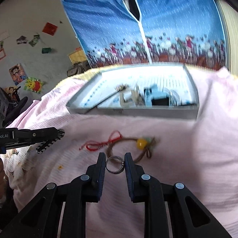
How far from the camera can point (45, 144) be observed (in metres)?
0.15

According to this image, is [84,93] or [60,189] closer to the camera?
[60,189]

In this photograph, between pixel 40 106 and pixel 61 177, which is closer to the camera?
pixel 61 177

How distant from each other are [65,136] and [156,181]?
0.21 metres

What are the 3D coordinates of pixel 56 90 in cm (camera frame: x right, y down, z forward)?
(-28.1, -13.2, 44.5)

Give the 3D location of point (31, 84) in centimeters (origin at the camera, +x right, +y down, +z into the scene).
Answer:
(-156.6, -66.7, 150.0)

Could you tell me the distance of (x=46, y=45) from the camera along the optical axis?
154.9cm

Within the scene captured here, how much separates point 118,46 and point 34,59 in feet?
5.54

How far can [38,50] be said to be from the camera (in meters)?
1.44

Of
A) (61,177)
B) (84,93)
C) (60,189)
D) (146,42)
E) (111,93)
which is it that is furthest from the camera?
(146,42)

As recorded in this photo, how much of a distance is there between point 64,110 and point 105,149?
9.28 inches

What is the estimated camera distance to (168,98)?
0.20 meters

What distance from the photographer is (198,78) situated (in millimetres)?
273

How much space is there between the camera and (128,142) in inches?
7.18

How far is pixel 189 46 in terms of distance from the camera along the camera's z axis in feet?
2.09

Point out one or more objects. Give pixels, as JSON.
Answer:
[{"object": "cord", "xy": [102, 144]}, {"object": "beaded hair tie", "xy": [141, 144]}, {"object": "ring", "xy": [115, 164]}]

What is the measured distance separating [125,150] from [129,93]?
181 millimetres

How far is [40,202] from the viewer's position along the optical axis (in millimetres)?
40
